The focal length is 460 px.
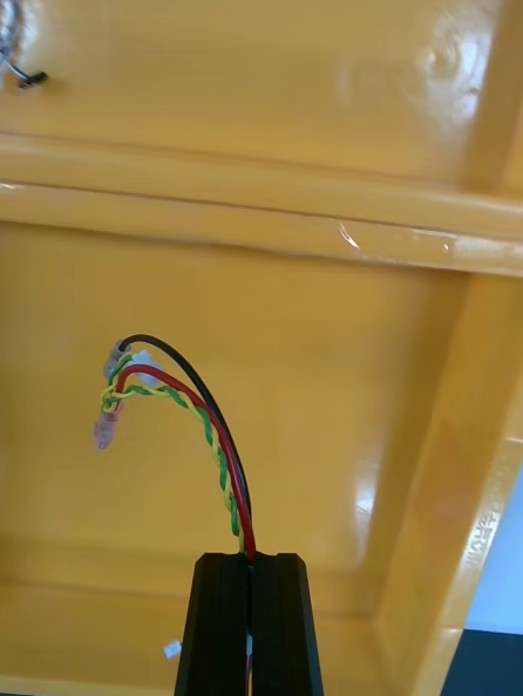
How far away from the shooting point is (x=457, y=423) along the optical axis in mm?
267

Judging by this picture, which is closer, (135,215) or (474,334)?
(135,215)

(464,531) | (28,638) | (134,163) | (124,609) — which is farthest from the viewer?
(124,609)

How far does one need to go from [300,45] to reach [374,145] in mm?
60

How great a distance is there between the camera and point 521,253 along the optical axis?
19.2cm

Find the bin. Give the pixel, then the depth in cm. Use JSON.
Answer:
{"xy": [299, 355], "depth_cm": 27.7}

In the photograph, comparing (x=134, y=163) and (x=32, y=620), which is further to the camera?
(x=32, y=620)

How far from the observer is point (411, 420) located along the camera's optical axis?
11.55 inches

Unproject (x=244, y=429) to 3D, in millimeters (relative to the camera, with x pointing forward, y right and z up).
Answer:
(294, -11, -52)

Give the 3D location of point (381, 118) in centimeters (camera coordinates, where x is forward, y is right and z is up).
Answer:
(23.1, 6.0, 11.5)

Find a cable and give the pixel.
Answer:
(224,442)

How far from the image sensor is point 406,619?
301 millimetres

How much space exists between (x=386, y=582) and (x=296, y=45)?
0.34 m

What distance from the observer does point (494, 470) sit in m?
0.23

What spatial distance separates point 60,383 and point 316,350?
0.517 ft

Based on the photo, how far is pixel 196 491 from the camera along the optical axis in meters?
0.31

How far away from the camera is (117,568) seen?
336mm

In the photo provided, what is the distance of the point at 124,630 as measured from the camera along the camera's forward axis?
1.060ft

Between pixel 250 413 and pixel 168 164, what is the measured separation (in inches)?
6.32
